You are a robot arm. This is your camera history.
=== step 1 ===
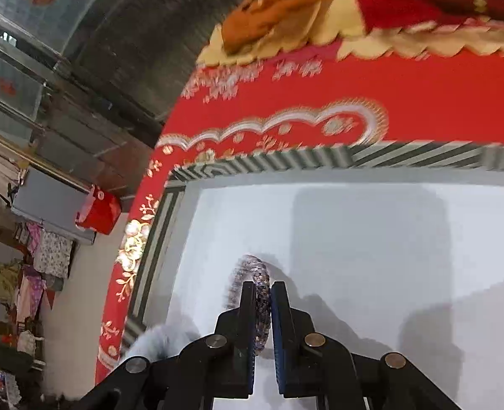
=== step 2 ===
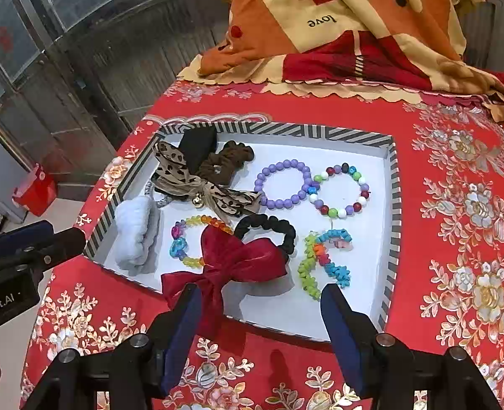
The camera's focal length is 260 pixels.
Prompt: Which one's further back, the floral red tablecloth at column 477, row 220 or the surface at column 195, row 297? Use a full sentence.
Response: Between the floral red tablecloth at column 477, row 220 and the surface at column 195, row 297, the one lying at greater depth is the floral red tablecloth at column 477, row 220.

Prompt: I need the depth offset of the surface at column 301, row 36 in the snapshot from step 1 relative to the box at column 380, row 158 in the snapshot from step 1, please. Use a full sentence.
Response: The front-to-back separation from the box at column 380, row 158 in the snapshot from step 1 back to the surface at column 301, row 36 in the snapshot from step 1 is 0.118 m.

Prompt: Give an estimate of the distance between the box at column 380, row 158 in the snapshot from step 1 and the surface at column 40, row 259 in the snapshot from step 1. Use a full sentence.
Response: The box at column 380, row 158 in the snapshot from step 1 and the surface at column 40, row 259 in the snapshot from step 1 are 3.449 m apart.

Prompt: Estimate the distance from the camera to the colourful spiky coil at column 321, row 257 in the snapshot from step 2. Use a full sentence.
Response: The distance between the lens and the colourful spiky coil at column 321, row 257 in the snapshot from step 2 is 0.227 m.

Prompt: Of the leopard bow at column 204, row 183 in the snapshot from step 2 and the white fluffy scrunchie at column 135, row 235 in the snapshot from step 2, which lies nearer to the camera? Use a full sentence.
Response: The nearer to the camera, of the leopard bow at column 204, row 183 in the snapshot from step 2 and the white fluffy scrunchie at column 135, row 235 in the snapshot from step 2, is the white fluffy scrunchie.

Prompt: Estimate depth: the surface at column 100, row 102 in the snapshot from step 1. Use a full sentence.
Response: From where the picture was taken, the surface at column 100, row 102 in the snapshot from step 1 is about 0.878 m away.

